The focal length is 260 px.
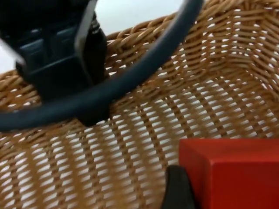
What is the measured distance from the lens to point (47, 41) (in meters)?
0.11

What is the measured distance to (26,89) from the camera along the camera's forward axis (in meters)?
0.22

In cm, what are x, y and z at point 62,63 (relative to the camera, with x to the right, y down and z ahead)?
(-3.0, -1.9, 10.5)

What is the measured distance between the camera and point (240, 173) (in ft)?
0.26

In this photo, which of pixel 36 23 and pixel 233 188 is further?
pixel 36 23

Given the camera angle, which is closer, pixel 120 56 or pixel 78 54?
pixel 78 54

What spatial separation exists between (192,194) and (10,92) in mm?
180

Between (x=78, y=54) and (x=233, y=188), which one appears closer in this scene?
(x=233, y=188)

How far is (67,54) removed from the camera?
105 mm

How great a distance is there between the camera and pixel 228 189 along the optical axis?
78mm

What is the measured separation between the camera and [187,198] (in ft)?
0.28

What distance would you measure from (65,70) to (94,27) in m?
0.06

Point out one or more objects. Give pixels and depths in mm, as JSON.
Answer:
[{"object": "red block", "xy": [231, 172], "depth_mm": 80}]

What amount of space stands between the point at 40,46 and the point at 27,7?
32 mm

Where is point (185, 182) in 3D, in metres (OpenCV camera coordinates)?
(0.017, 0.026, 0.097)

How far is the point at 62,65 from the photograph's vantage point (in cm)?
10.6

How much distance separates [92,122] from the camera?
21.1cm
